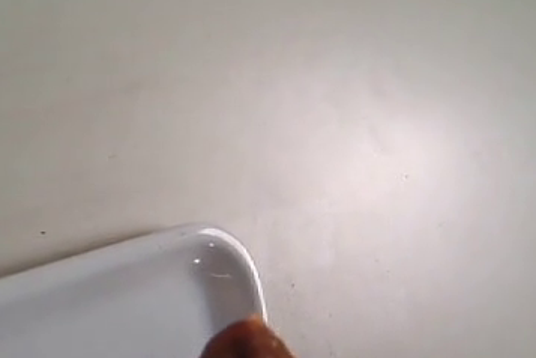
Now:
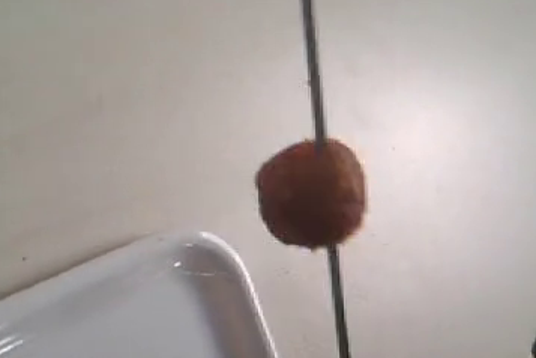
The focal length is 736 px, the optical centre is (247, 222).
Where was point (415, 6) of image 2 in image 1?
[442, 38]
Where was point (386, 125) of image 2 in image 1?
[402, 152]
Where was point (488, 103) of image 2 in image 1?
[496, 145]
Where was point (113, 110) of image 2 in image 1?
[149, 94]
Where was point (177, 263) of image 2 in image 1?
[196, 261]
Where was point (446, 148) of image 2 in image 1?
[453, 183]
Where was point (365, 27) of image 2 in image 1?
[395, 51]
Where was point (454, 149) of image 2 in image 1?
[459, 186]
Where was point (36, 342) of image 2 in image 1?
[44, 322]
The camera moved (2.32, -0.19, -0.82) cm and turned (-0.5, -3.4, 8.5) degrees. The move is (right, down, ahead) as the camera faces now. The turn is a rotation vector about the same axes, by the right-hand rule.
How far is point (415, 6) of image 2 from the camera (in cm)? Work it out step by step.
Same point in image 1: (442, 38)
Lens distortion: small
With the camera's turn undone = (442, 38) rotated by (0.5, 3.4, -8.5) degrees = (459, -3)
Shift in x = 459 - 415 = 44 px
Pixels from centre = 459 - 247 = 212 px
Depth = (focal length * move right - pixels from centre * move ahead) / shift = (736 * 2.32 - 212 * (-0.82)) / 44 = (1707.52 - (-173.84)) / 44 = 1881.36 / 44 = 42.8 cm
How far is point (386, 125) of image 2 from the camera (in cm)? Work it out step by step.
Same point in image 1: (402, 152)
Lens distortion: small
With the camera's turn undone = (402, 152) rotated by (0.5, 3.4, -8.5) degrees = (435, 119)
Shift in x = 435 - 386 = 49 px
Pixels from centre = 435 - 247 = 188 px
Depth = (focal length * move right - pixels from centre * move ahead) / shift = (736 * 2.32 - 188 * (-0.82)) / 49 = (1707.52 - (-154.16)) / 49 = 1861.68 / 49 = 38.0 cm
